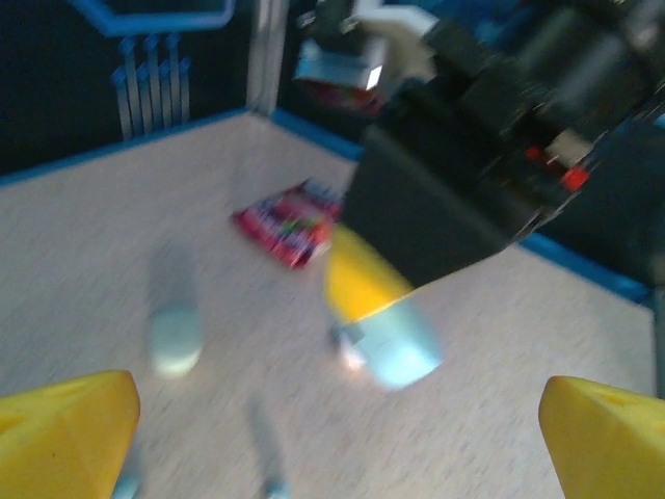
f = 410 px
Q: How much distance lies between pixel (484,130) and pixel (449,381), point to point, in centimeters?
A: 30.9 cm.
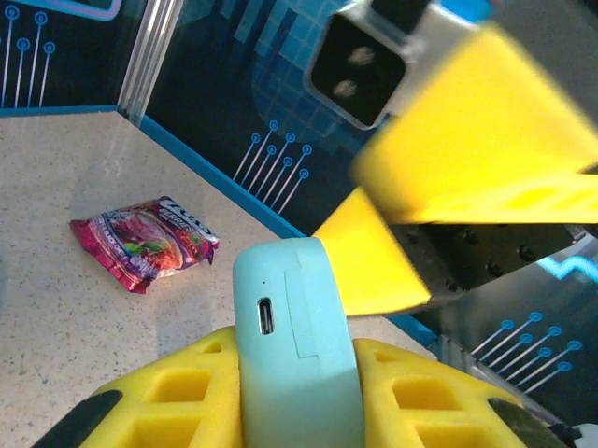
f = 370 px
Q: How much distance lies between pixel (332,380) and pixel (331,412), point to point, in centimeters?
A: 0.6 cm.
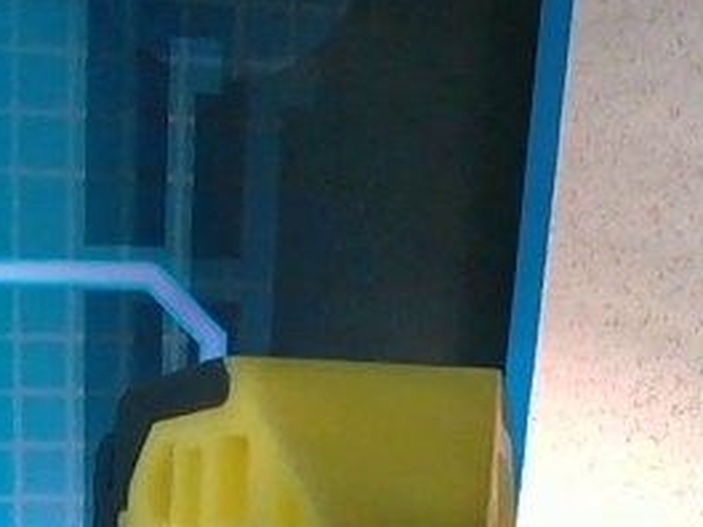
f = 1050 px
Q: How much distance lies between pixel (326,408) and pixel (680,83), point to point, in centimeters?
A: 48.1 cm.
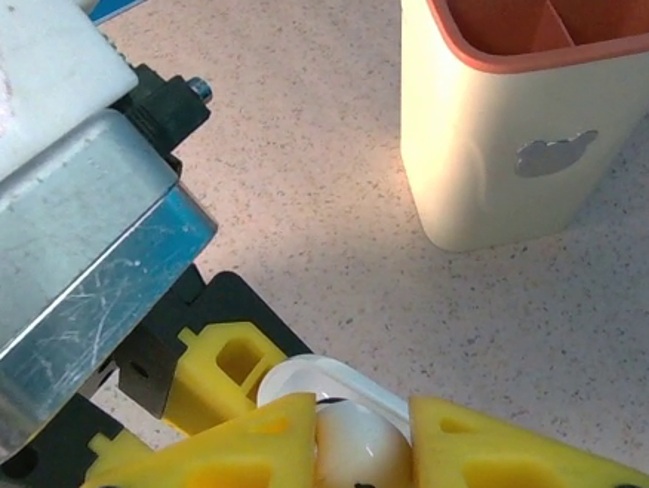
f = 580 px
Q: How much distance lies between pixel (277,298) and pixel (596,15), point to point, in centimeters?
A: 27.4 cm.
